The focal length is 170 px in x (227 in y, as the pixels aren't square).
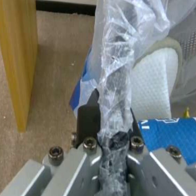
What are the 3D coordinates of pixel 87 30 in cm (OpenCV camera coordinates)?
(-5.8, -27.6, 93.5)

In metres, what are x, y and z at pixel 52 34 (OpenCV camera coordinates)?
(-0.231, -0.244, 0.865)

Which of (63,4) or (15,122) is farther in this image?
(63,4)

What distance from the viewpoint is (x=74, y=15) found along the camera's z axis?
100.3cm

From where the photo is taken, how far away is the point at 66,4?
0.967 metres

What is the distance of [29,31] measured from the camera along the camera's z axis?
0.572m

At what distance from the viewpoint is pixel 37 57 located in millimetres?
754

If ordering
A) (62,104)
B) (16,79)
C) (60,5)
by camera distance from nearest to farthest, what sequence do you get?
(16,79) < (62,104) < (60,5)

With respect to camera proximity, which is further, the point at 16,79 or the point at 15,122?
the point at 15,122

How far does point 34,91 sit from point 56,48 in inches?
9.11

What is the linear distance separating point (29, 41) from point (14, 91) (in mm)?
190

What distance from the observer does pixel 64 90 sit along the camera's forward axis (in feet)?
2.210

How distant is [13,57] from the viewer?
15.42 inches

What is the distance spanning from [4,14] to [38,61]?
1.394ft

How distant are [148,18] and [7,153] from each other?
1.719ft

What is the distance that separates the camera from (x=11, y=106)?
0.591m

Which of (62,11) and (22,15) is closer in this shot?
(22,15)

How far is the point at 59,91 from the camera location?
0.667 m

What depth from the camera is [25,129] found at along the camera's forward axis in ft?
1.802

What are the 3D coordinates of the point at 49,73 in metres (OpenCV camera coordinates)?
(-0.204, -0.080, 0.715)

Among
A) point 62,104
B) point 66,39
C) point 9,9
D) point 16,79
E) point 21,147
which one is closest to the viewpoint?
point 9,9

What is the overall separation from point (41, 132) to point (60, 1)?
635 millimetres

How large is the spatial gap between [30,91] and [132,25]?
0.575 m
